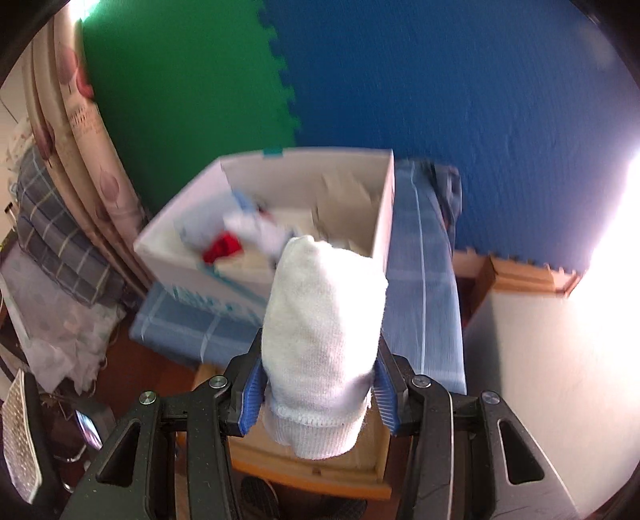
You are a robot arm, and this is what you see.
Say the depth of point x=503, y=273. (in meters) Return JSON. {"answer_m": 0.564}
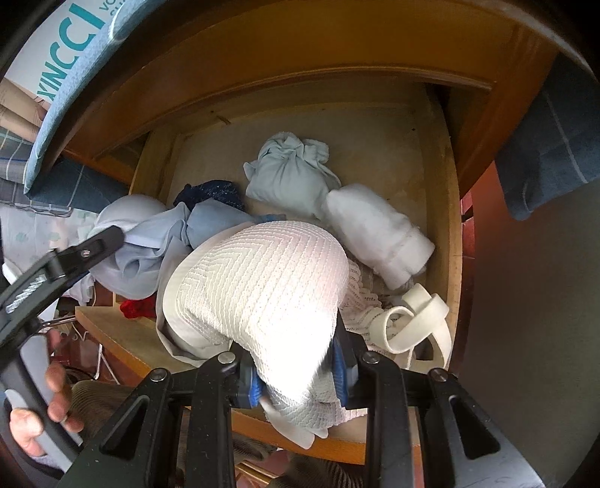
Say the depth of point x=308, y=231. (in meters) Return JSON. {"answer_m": 0.124}
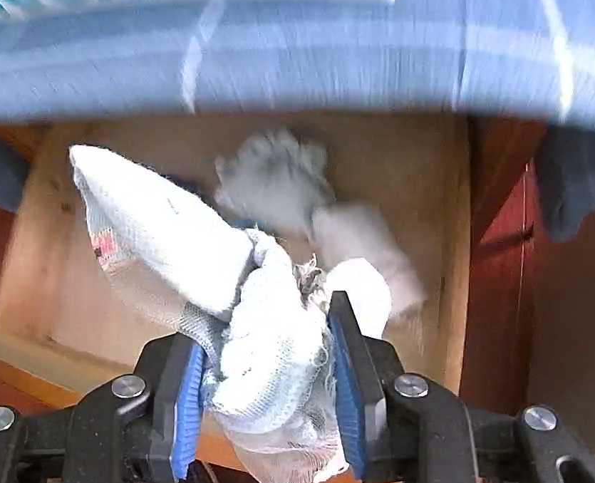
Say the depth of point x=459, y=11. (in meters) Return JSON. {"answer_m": 0.125}
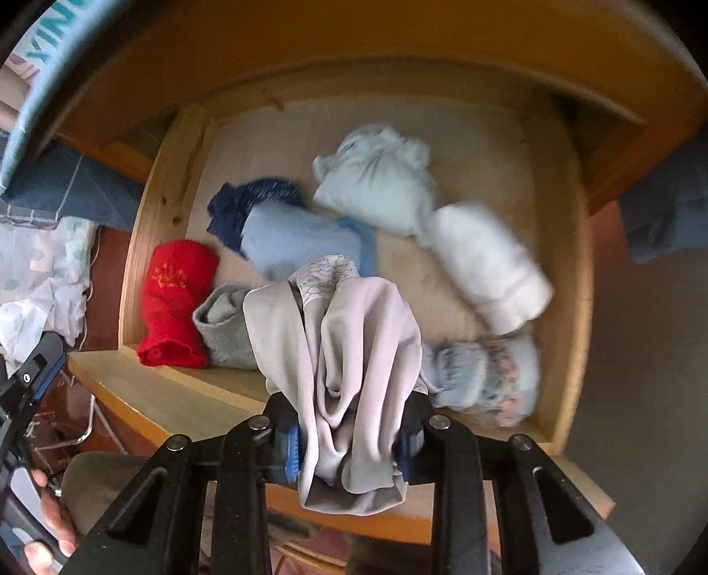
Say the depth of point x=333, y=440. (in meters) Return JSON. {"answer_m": 0.080}
